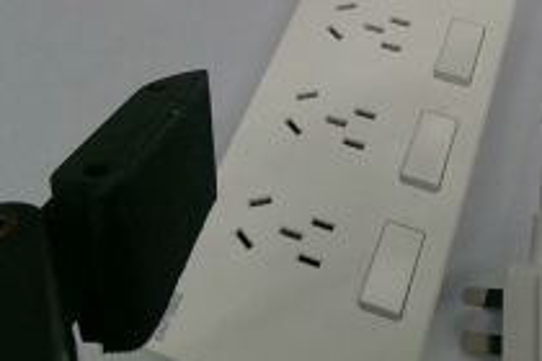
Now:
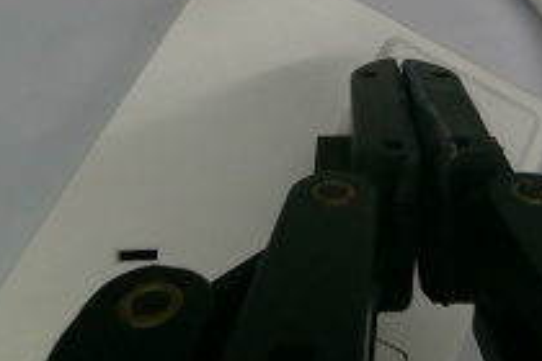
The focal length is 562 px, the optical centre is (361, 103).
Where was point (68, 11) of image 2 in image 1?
out of view
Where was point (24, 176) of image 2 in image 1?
[272, 22]
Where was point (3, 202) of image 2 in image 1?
[265, 34]
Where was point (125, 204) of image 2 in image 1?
out of view
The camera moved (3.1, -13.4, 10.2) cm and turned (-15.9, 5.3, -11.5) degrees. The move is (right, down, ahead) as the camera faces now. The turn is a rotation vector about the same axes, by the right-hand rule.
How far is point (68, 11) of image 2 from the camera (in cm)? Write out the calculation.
In image 1: out of view, so can't triangulate
Estimated depth ≈ 14.2 cm
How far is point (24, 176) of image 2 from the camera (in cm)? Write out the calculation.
In image 1: (272, 22)
Lens distortion: small
Without the rotation = (272, 22) rotated by (15.9, -5.3, 11.5) degrees = (244, -175)
Parallax in y = -175 - 176 = -351 px
Pixels from centre = -175 - 103 = -278 px
Depth = (focal length · move down - pixels from centre · move ahead) / parallax = (562 · (-13.4) - (-278) · 10.2) / (-351) = (-7530.8 - (-2835.6)) / (-351) = -4695.2 / (-351) = 13.4 cm
